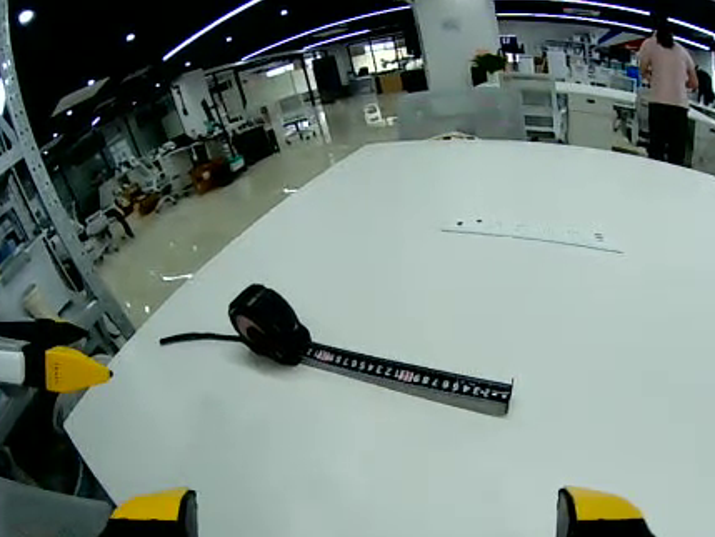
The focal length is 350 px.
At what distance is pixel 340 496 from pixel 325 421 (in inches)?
3.14

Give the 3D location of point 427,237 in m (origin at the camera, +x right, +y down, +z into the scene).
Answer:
(0.110, -0.050, 0.552)

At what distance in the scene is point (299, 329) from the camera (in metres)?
0.379

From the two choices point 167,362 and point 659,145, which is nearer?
point 167,362

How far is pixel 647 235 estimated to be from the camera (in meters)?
0.439

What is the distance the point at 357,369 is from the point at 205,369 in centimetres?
21.2

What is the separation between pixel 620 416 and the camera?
22.9cm

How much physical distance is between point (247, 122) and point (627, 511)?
19.036 ft

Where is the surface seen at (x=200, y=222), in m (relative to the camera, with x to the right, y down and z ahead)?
(-1.639, -0.528, 3.445)

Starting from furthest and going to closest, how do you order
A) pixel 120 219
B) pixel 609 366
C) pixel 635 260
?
pixel 120 219 → pixel 635 260 → pixel 609 366

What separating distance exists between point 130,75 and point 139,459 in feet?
21.560

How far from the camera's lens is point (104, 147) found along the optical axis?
4628mm

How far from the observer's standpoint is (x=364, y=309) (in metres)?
0.439

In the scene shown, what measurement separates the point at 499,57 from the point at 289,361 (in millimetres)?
4036

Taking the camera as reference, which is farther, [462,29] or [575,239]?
[462,29]

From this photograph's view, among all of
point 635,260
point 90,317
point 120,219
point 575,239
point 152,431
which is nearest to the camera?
point 152,431

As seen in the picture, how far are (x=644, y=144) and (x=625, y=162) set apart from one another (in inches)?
99.87

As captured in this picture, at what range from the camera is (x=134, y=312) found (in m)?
2.338

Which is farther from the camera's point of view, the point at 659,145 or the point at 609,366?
the point at 659,145

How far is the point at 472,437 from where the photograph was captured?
0.260m

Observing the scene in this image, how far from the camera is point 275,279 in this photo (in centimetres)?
55.4

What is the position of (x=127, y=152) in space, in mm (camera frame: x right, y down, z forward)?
(-3984, -2186, 4982)

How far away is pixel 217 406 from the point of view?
35.7cm
